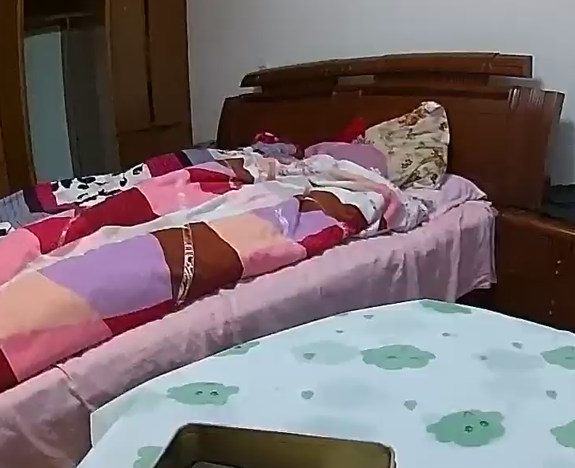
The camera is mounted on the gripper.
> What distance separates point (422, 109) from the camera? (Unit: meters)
Approximately 1.88 meters
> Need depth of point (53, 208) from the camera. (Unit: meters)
Approximately 1.87 meters
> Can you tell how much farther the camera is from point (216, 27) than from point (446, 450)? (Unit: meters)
Approximately 2.96 meters
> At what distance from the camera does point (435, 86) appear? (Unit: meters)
Approximately 1.98 meters
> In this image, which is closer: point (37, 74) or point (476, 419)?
Point (476, 419)
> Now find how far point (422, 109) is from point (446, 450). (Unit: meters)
Approximately 1.74 meters
